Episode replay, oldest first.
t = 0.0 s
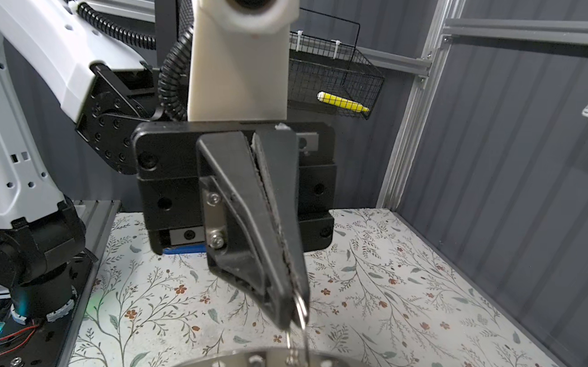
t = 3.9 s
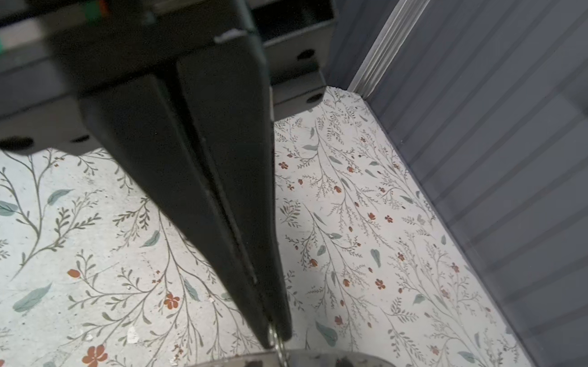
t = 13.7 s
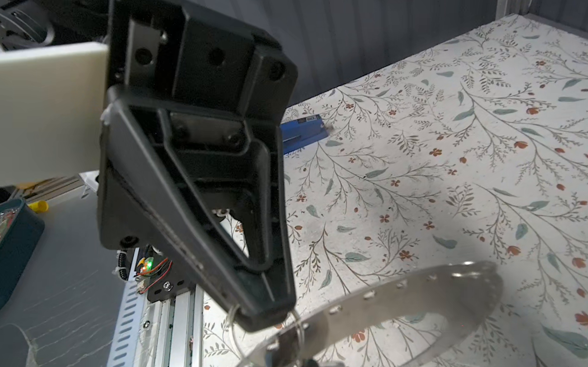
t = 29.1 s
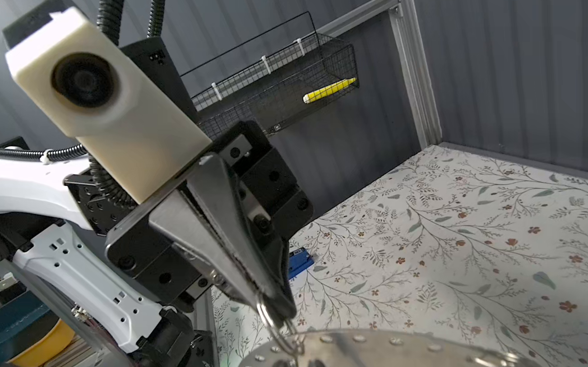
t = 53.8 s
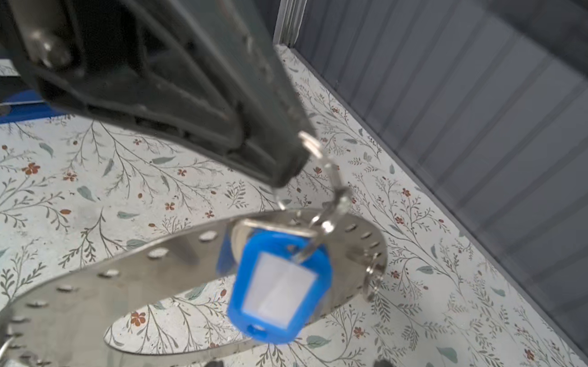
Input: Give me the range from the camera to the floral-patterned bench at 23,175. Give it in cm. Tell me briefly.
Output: About 39.9 cm from the camera.
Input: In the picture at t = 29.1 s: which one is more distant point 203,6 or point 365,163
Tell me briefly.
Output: Point 365,163.
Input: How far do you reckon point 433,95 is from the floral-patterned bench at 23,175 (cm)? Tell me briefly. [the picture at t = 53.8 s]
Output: Roughly 66.0 cm in a straight line.
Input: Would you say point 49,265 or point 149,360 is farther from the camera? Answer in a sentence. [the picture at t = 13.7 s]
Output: I'd go with point 49,265.
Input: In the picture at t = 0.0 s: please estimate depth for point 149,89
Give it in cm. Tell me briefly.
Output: 25.9 cm or so.
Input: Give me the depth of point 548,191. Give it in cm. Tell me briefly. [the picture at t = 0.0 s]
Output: 53.7 cm.
